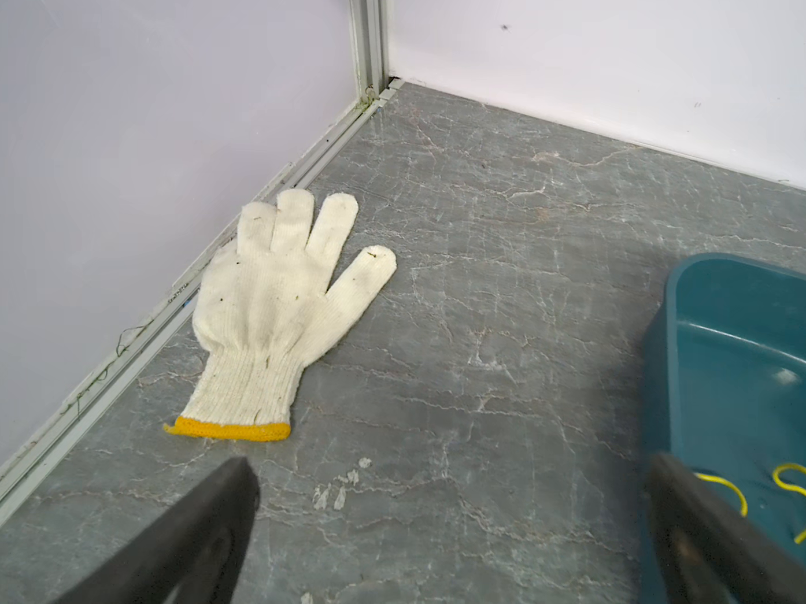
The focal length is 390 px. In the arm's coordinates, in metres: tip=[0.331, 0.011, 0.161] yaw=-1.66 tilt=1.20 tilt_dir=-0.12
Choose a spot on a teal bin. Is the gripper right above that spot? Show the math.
Teal bin: at (775, 352)
Going straight down, the gripper lands at: (415, 568)
Error right in the picture ≈ 0.260 m
Error up in the picture ≈ 0.119 m
Picture right, in the arm's axes = (cos(yaw), sin(yaw)) = (cos(-1.66), sin(-1.66)) = (-0.089, -0.996)
Picture up, in the arm's axes = (-sin(yaw), cos(yaw)) = (0.996, -0.089)
Move = error right * picture right + error up * picture up = 0.260 * (-0.089, -0.996) + 0.119 * (0.996, -0.089) = (0.095, -0.270) m
Goal = tip + move = (0.331, 0.011) + (0.095, -0.270) = (0.426, -0.259) m
Length of the move = sqrt(0.095^2 + (-0.270)^2) = 0.286 m
Lined up (within 0.02 m)? 0.286 >= 0.02, so no
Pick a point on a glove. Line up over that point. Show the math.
Glove: at (269, 318)
Going straight down, the gripper lands at: (415, 568)
Error right in the picture ≈ -0.111 m
Error up in the picture ≈ 0.136 m
Picture right, in the arm's axes = (cos(yaw), sin(yaw)) = (cos(-1.66), sin(-1.66)) = (-0.089, -0.996)
Picture up, in the arm's axes = (-sin(yaw), cos(yaw)) = (0.996, -0.089)
Move = error right * picture right + error up * picture up = -0.111 * (-0.089, -0.996) + 0.136 * (0.996, -0.089) = (0.145, 0.098) m
Goal = tip + move = (0.331, 0.011) + (0.145, 0.098) = (0.476, 0.109) m
Length of the move = sqrt(0.145^2 + 0.098^2) = 0.175 m
Lined up already (within 0.02 m)? 0.175 >= 0.02, so no
